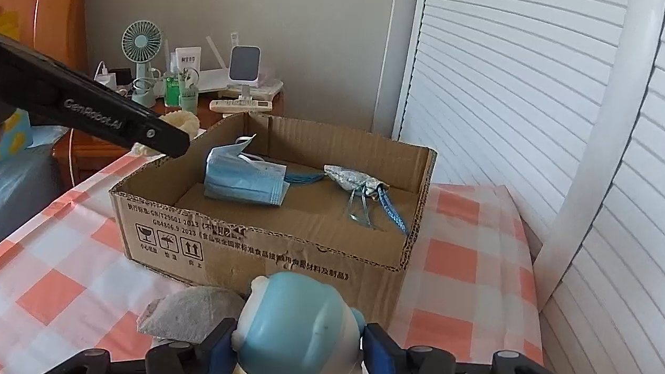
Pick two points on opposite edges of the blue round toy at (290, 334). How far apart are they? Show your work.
Physical size ≈ 4.0 cm
Edges: (235, 330), (361, 340)
Size in pixels = √((361 - 235)² + (340 - 330)²) = 126 px
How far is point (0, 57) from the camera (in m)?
0.110
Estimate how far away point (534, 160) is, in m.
0.479
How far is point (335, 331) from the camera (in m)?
0.115
